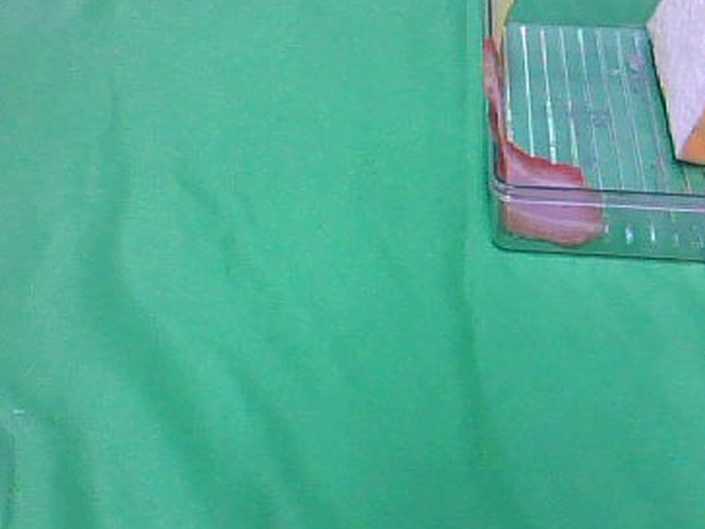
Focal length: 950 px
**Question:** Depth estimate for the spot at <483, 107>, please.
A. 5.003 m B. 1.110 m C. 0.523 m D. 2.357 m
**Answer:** C.

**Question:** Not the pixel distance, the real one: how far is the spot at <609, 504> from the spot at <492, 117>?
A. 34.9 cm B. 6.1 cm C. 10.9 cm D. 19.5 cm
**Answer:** D.

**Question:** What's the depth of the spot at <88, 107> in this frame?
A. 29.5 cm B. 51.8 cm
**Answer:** B.

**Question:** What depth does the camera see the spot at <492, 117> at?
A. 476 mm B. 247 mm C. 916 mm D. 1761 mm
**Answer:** A.

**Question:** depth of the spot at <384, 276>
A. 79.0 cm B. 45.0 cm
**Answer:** B.

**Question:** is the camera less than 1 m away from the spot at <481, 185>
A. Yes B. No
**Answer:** A.

